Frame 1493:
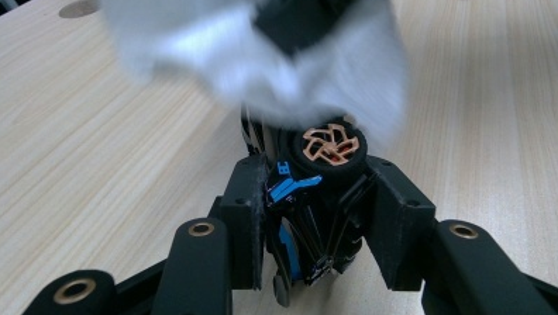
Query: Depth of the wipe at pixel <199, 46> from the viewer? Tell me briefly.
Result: Around 3.3 in.
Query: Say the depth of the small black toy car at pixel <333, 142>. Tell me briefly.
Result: The camera is 3.3 in from the small black toy car at pixel <333, 142>.
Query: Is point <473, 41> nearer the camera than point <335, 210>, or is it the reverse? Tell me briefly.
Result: The nearer one is point <335, 210>.
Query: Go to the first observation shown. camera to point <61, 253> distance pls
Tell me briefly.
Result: About 5.9 in from the camera.
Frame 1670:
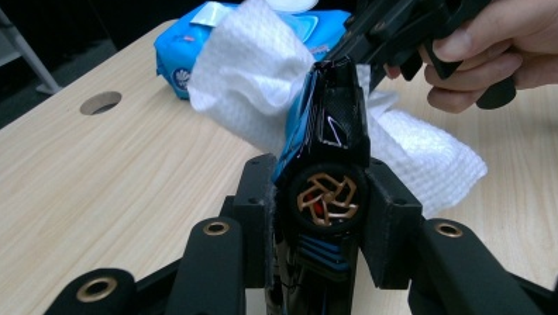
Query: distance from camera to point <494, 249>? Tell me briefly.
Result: Approximately 7.6 in.
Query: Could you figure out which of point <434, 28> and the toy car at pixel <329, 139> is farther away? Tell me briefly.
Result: I think point <434, 28>.
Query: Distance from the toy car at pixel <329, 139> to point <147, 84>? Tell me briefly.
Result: Somewhere around 14.5 in.
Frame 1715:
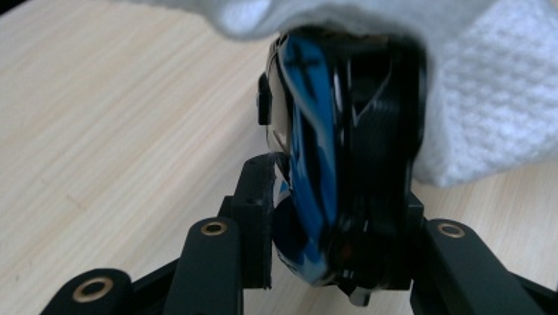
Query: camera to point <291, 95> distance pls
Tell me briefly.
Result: It's roughly 2.7 in from the lens.
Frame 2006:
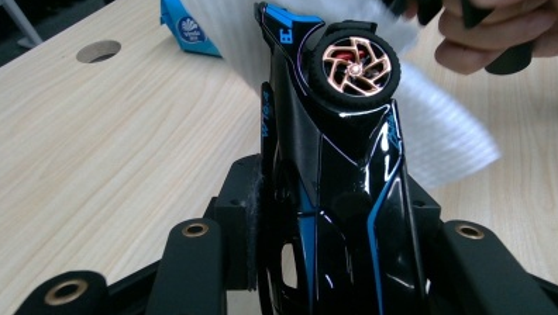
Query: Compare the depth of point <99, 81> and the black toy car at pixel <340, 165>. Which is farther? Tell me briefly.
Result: Point <99, 81> is further.
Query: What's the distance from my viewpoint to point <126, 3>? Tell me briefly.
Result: Its depth is about 17.2 in.
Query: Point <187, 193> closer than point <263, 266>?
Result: Nope
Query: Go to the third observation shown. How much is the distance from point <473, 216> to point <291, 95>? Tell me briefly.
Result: Estimated: 4.7 in.
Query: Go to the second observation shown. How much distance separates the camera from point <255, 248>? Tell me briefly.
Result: 3.0 in or so.
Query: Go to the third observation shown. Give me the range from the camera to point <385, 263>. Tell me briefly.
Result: I'd say 2.8 in.
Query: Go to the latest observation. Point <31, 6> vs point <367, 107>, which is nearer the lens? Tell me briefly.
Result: That would be point <367, 107>.
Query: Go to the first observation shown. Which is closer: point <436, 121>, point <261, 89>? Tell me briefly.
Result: I'd say point <261, 89>.
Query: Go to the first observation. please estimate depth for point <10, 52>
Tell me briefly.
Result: 11.2 in, roughly.
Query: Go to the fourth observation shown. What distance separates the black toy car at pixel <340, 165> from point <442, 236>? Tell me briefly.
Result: Estimated: 1.1 in.
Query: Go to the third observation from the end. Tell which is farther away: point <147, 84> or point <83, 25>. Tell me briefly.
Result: Point <83, 25> is deeper.
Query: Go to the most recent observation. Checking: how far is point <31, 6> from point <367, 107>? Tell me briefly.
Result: About 107.6 in, straight-line.
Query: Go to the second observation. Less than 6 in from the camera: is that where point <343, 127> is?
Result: Yep
